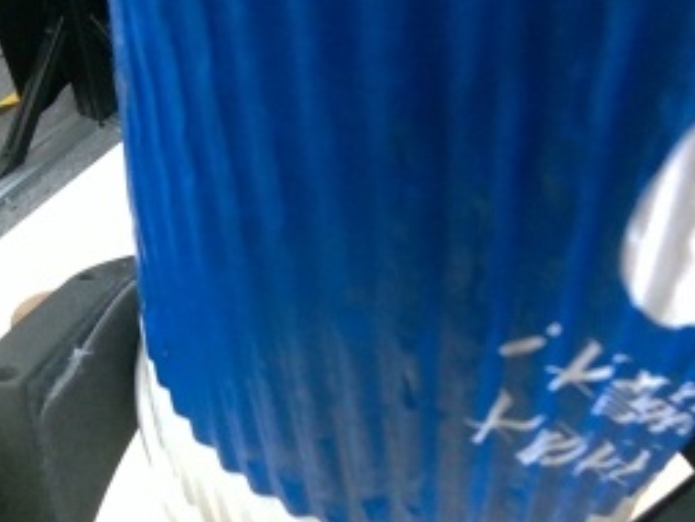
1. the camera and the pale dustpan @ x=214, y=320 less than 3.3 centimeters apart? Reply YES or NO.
pale dustpan not found
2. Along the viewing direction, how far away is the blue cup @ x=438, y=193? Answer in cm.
4.5
